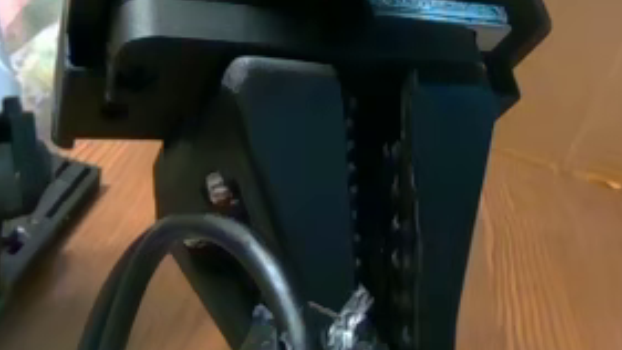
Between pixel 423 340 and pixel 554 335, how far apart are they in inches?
23.37

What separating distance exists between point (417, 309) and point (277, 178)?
34 mm

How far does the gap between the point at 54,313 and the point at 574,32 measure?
0.699 meters

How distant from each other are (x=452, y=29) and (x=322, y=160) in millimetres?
43

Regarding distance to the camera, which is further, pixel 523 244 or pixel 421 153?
pixel 523 244

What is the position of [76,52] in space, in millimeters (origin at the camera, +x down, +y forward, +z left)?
(-24, 137, 46)

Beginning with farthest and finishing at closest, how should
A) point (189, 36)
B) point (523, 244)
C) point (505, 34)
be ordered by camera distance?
1. point (523, 244)
2. point (505, 34)
3. point (189, 36)

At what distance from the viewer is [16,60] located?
3.392ft

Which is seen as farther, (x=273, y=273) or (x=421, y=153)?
(x=421, y=153)

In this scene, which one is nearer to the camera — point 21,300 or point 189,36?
point 189,36

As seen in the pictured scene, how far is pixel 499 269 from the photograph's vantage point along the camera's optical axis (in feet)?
2.441

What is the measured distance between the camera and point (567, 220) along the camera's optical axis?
0.871 m

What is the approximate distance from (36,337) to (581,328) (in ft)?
1.590

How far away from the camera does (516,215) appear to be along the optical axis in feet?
2.778

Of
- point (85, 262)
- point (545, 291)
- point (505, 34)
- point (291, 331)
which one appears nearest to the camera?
point (291, 331)

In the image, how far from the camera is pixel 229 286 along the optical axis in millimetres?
150

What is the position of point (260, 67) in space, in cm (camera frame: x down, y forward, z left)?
(-1.8, 12.1, 0.9)

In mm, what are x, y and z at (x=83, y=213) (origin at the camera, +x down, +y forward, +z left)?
(33, 633, 201)

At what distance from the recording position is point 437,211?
13.1cm

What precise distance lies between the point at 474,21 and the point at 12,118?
1.093ft

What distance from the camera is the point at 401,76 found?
0.449 feet

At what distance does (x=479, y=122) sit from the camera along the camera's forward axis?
0.452ft

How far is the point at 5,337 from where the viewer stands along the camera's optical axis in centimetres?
50.0
